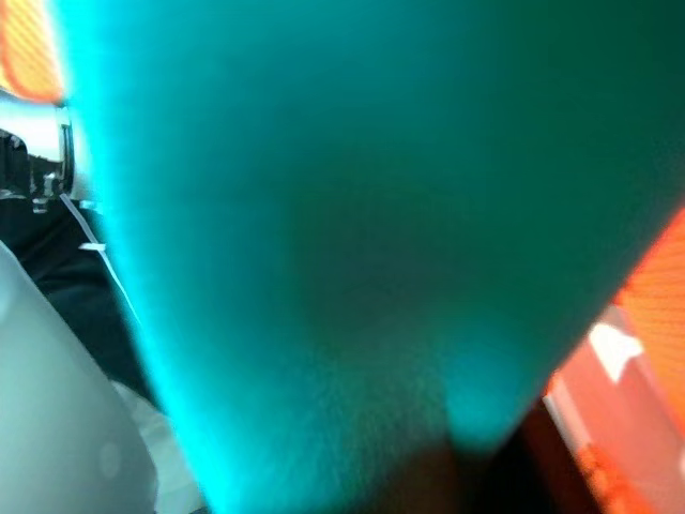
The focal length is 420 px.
measured depth of the surface at (446, 358) ... 6.1 cm
the surface at (502, 244) observed depth ... 6.4 cm
sensor-to-surface at (645, 29) distance ... 7.1 cm
d(the surface at (263, 350), the surface at (556, 301)) ... 4.7 cm
camera depth of the surface at (556, 301) ... 6.8 cm
the surface at (551, 450) camera depth ... 6.2 cm
the surface at (263, 350) camera range ... 5.7 cm
